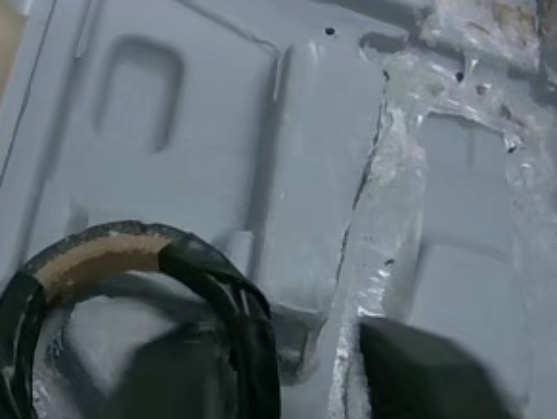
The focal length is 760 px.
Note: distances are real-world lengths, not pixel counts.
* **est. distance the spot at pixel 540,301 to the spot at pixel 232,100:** 0.069 metres
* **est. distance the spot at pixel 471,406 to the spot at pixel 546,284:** 0.074 metres
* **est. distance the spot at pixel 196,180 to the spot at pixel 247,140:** 0.014 metres
